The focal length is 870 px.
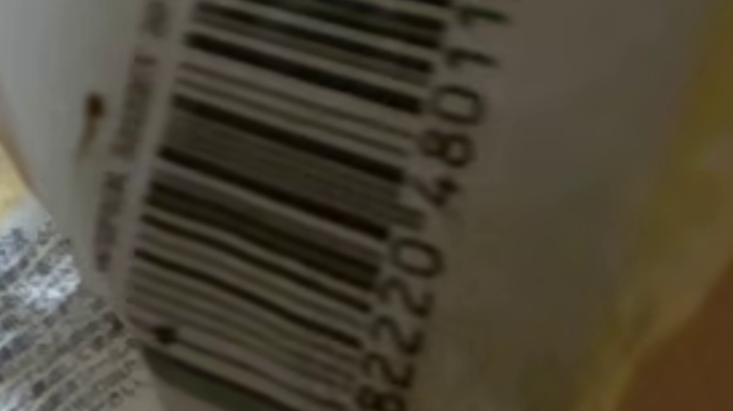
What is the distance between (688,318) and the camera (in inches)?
11.88

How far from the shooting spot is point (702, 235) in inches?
11.68

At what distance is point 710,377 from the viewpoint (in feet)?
1.01

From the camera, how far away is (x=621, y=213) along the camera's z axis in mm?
284

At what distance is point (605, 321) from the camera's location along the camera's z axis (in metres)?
0.29

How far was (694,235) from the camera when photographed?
0.30m
